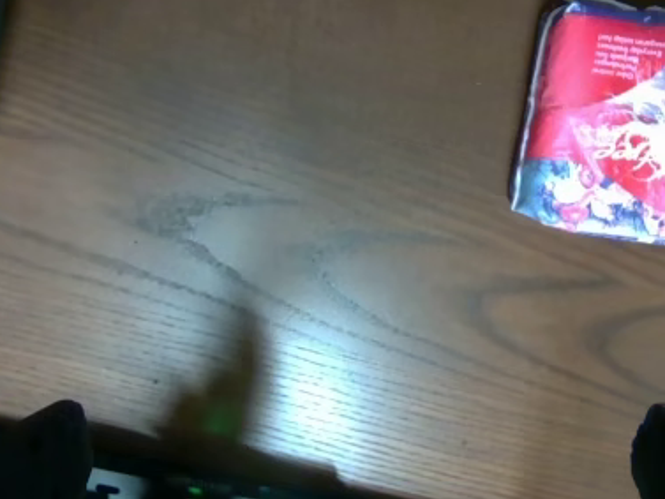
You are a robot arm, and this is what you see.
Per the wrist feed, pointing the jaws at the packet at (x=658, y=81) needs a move up.
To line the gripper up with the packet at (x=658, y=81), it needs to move 6.2 inches to the right.
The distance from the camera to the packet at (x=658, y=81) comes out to 11.8 inches.
